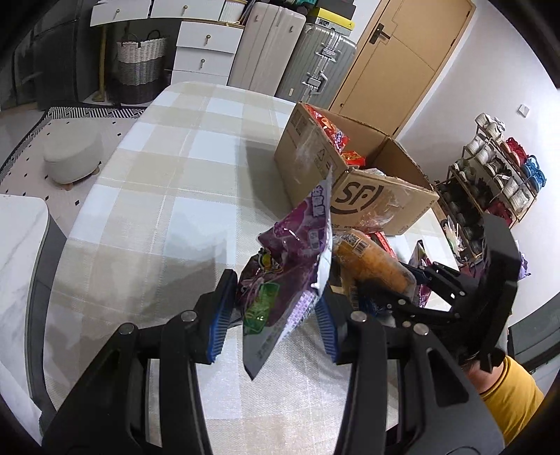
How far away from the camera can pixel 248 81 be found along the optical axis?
42.14 inches

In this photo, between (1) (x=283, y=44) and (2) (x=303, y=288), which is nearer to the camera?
(2) (x=303, y=288)

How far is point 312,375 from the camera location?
162 mm

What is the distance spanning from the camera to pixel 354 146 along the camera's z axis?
34.6 cm

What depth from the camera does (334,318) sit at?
76mm

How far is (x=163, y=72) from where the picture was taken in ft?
3.308

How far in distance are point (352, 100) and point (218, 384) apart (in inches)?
83.50

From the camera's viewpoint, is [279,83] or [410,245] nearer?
[410,245]

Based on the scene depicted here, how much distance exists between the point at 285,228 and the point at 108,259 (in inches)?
6.88

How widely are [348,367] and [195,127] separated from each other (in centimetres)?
40.2

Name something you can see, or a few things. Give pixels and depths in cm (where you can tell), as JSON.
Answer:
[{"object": "shoe rack", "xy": [490, 175]}, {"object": "checked table", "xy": [158, 196], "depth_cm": 22.2}, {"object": "open cardboard box", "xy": [354, 175], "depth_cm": 18.8}, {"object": "grey stool", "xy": [70, 158]}, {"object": "purple snack bag", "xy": [294, 259], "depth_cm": 10.0}]

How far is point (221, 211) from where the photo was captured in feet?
0.793

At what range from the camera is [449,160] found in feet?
4.678

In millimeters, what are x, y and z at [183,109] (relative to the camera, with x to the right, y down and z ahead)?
(-173, -211, 348)

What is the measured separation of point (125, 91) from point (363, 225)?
4.922ft

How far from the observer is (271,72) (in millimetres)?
1031

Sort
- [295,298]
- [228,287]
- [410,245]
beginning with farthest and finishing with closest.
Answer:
[410,245]
[228,287]
[295,298]

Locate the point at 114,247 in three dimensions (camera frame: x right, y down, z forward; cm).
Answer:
(-15.7, 2.8, 16.9)
